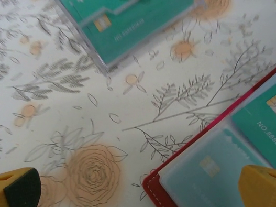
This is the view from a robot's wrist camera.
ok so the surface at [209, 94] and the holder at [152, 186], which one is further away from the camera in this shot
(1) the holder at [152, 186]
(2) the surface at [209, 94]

(2) the surface at [209, 94]

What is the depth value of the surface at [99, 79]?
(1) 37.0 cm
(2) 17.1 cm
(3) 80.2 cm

(2) 17.1 cm

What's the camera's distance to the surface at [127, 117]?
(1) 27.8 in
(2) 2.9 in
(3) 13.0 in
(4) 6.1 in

(4) 6.1 in

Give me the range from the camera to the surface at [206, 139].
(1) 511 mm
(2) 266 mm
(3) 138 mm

(3) 138 mm

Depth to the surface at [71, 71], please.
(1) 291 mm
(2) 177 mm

(2) 177 mm

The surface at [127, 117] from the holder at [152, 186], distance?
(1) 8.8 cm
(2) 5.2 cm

(2) 5.2 cm

